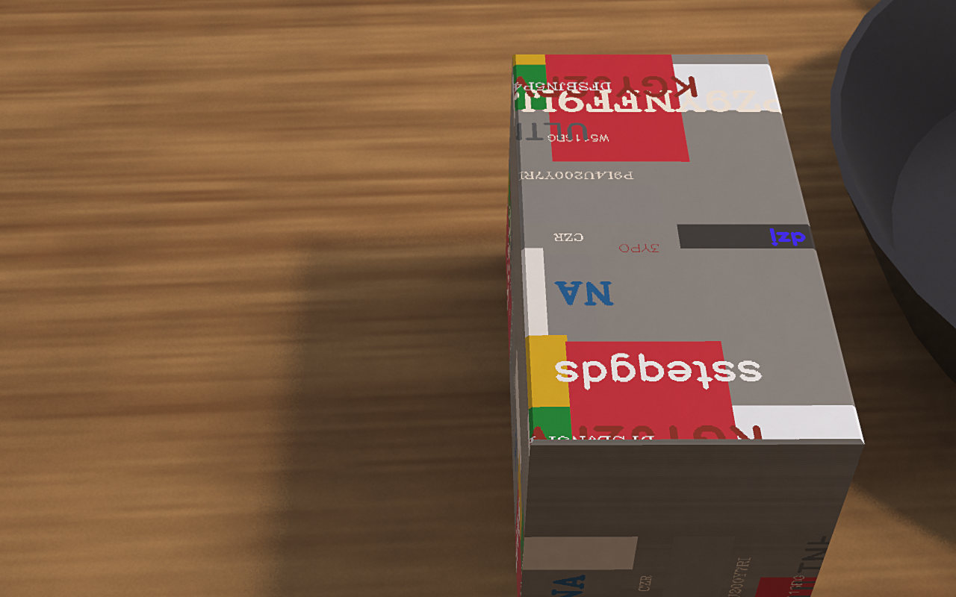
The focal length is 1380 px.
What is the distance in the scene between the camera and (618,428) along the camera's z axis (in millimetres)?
281

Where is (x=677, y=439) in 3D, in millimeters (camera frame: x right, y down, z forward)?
(40, 29, 280)

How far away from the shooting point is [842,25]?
0.505 meters

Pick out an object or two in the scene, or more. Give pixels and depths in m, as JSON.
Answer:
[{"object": "box", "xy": [667, 335], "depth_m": 0.299}]

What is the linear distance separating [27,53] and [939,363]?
324 millimetres

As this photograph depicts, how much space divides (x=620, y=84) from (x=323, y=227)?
11.7 centimetres

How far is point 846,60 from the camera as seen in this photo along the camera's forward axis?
418mm

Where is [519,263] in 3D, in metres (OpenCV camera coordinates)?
(0.010, -0.008, 0.326)

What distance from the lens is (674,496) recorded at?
29.3 centimetres

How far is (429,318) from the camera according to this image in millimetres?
405

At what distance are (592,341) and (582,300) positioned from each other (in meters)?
0.012

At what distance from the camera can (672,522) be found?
0.300 m

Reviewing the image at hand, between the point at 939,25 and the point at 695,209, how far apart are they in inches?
7.01

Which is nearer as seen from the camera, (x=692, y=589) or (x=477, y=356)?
(x=692, y=589)

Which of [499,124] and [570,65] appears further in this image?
[499,124]

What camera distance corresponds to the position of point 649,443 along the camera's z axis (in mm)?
280

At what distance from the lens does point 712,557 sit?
1.019 feet

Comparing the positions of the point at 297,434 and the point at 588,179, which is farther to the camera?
the point at 297,434
